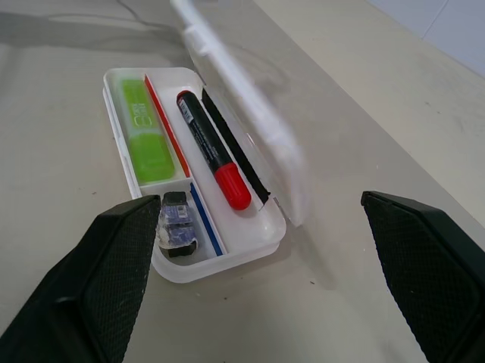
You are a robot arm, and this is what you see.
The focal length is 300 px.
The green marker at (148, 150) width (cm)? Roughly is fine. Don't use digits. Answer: Three centimetres.
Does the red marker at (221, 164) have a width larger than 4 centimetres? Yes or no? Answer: No.
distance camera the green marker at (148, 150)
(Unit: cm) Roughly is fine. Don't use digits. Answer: Twenty-two centimetres.
